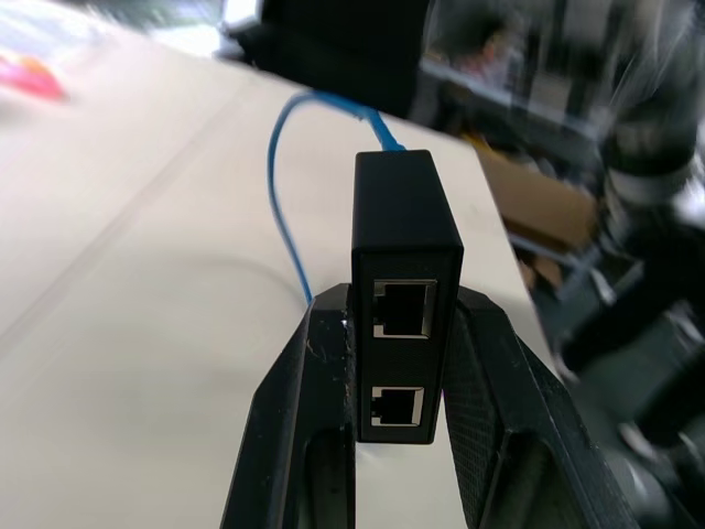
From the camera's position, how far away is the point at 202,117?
1.606 ft

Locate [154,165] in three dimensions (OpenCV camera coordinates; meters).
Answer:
(-0.179, -0.092, 0.390)

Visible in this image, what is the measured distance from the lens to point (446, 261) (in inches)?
3.01

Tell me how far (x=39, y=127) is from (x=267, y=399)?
1.413 ft

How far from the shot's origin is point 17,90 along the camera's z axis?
1.308 ft

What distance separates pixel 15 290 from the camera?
0.801 ft

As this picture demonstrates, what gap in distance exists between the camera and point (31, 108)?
1.282ft

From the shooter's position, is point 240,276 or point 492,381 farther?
point 240,276

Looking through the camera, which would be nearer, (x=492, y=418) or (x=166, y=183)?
(x=492, y=418)

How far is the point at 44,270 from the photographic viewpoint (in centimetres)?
26.1

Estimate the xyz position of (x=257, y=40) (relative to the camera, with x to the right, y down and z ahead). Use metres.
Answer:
(-0.204, -0.488, 0.921)

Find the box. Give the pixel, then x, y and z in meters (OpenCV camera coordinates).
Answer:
(403, 237), at (0.009, -0.005, 0.078)

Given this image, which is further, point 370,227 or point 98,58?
point 98,58

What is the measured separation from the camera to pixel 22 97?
1.298 ft

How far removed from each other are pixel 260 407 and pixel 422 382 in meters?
0.040

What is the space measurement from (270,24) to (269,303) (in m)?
0.876

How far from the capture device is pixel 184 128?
46.0 cm
